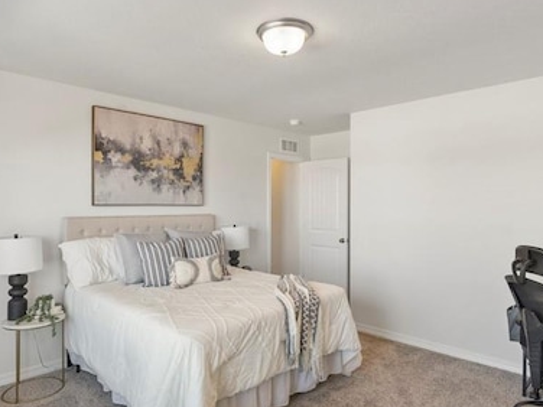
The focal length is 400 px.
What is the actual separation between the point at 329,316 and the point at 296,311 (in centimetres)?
46

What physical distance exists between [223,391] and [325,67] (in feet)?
7.54

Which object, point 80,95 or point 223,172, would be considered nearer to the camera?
point 80,95

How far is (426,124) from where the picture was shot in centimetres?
387

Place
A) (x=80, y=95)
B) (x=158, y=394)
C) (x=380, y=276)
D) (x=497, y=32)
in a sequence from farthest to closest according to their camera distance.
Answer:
(x=380, y=276)
(x=80, y=95)
(x=497, y=32)
(x=158, y=394)

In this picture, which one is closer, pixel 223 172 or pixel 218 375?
pixel 218 375

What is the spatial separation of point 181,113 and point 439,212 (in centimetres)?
278

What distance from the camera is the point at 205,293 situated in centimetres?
290

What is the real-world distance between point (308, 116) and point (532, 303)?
113 inches

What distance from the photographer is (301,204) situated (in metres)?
5.35

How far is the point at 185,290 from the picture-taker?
118 inches

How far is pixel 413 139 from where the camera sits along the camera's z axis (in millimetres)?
3962

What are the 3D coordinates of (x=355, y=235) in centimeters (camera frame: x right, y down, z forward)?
(93, 36, 440)

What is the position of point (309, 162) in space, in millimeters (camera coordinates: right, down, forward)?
(491, -531, 5190)

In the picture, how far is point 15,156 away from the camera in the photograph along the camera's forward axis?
3077mm

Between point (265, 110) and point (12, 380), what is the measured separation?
130 inches

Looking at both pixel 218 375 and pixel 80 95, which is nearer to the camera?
pixel 218 375

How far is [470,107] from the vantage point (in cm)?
359

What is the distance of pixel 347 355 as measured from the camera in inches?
123

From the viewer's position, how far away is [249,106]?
407 cm

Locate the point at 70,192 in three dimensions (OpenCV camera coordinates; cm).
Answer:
(-174, -9, 338)

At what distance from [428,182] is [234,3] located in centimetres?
263

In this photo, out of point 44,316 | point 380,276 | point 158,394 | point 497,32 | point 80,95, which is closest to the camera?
point 158,394
